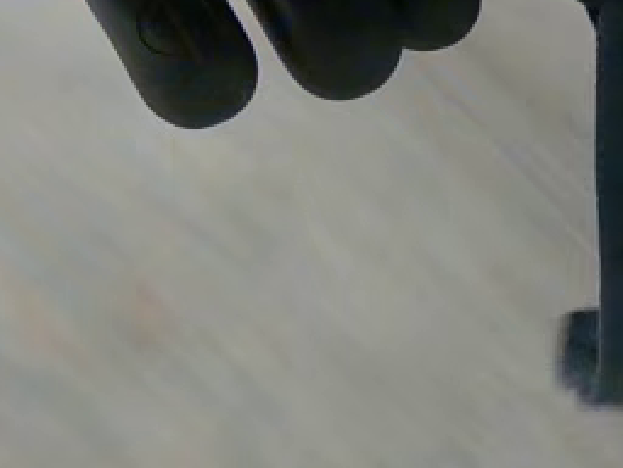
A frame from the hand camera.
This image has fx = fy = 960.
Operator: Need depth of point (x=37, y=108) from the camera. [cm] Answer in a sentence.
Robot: Point (x=37, y=108) has a depth from the camera of 64.9 centimeters.
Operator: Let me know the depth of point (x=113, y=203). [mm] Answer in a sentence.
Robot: The z-distance from the camera to point (x=113, y=203) is 643 millimeters.
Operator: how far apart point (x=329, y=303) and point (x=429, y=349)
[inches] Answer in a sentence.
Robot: The direct distance between point (x=329, y=303) and point (x=429, y=349) works out to 2.8 inches.
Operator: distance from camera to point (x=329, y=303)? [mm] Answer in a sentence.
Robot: From the viewpoint of this photo, point (x=329, y=303) is 632 millimeters away.
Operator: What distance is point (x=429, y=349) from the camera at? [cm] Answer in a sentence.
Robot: Relative to the camera, point (x=429, y=349) sits at a depth of 62.7 centimeters.
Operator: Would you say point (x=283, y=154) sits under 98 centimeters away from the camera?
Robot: yep
